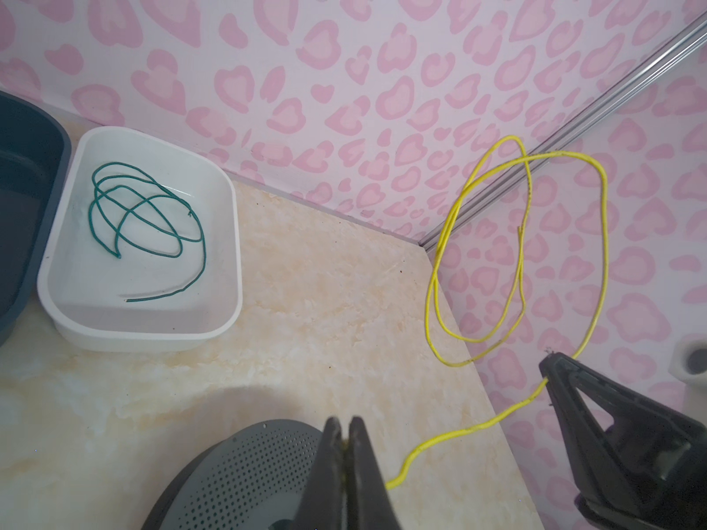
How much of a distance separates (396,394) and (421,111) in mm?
480

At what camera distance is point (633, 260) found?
60.8cm

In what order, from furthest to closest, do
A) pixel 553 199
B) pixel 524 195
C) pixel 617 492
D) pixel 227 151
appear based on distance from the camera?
pixel 524 195, pixel 553 199, pixel 227 151, pixel 617 492

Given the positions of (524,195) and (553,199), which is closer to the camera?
(553,199)

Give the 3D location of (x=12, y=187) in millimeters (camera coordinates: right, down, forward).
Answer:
(-346, -74, 286)

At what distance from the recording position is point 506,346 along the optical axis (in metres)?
0.75

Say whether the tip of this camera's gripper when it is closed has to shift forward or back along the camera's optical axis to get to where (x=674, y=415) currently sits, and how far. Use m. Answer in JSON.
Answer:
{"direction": "forward", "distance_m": 0.090}

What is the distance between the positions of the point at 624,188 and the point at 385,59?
0.55m

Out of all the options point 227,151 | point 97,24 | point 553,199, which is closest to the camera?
point 97,24

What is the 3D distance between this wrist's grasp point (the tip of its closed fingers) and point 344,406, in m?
0.36

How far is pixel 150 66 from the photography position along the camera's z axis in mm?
380

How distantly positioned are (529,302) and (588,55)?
1.553 feet

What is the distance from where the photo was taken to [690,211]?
564mm

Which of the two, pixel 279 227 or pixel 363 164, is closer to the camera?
pixel 279 227

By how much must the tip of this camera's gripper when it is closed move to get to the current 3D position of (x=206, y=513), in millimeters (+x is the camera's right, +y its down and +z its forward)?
(-105, 121, 121)

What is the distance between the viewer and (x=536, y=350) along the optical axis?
2.301ft

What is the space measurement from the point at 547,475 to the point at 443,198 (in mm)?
627

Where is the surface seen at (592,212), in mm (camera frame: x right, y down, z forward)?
(515, -106, 664)

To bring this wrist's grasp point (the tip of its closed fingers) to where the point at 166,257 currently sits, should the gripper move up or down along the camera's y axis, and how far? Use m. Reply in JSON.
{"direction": "up", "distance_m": 0.059}

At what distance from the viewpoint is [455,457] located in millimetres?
525

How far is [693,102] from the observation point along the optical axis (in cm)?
58.0

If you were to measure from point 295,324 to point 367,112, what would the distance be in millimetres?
365

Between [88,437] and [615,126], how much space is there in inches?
38.26

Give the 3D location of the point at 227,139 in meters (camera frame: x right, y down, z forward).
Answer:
(-0.213, -0.197, 0.489)

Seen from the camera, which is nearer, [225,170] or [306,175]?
[225,170]

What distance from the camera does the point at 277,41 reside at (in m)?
0.40

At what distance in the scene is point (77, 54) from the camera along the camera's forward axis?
34.7cm
